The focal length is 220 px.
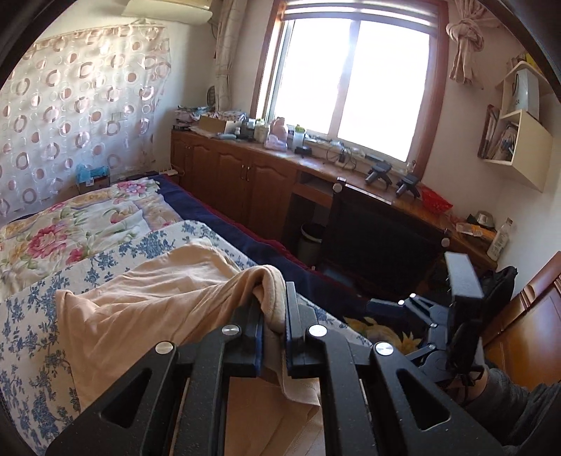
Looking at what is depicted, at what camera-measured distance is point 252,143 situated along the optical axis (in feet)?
5.12

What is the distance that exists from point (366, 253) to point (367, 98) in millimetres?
1213

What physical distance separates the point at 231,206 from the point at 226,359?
1691mm

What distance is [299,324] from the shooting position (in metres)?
0.09

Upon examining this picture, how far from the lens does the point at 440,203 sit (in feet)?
3.44

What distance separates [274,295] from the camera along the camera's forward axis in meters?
0.10

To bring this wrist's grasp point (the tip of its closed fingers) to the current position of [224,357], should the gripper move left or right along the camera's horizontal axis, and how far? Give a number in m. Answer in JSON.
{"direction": "left", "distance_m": 0.018}

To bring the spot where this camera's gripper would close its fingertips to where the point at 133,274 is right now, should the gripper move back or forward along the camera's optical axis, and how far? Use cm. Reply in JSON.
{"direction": "forward", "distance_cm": 14.3}

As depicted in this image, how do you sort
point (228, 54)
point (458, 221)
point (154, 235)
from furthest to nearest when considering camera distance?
1. point (228, 54)
2. point (458, 221)
3. point (154, 235)

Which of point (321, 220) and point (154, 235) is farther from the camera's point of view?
point (321, 220)

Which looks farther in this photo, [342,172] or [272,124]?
[272,124]

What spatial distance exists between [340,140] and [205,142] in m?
1.09

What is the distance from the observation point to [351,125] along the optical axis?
1.43m

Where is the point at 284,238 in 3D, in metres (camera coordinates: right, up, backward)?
(0.060, -0.015, -1.557)

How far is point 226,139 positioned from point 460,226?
5.781ft

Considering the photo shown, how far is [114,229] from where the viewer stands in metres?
0.72

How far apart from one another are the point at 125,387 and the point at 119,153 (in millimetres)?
2113

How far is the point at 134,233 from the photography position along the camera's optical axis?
73.2 cm

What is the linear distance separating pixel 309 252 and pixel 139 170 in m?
1.74

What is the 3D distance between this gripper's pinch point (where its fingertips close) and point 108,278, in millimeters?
301

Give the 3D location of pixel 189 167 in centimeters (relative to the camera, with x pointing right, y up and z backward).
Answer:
(-81.4, 64.5, -183.9)

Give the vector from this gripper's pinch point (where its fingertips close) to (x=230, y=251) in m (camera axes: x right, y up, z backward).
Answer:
(-0.081, 0.007, -0.250)

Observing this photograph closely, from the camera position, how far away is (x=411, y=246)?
67.0 centimetres

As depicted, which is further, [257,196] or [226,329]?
[257,196]

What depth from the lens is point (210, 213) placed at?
1.00m

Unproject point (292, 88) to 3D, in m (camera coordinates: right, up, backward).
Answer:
(0.137, 1.290, -1.567)

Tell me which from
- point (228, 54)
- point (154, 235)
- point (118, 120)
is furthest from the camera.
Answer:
point (228, 54)
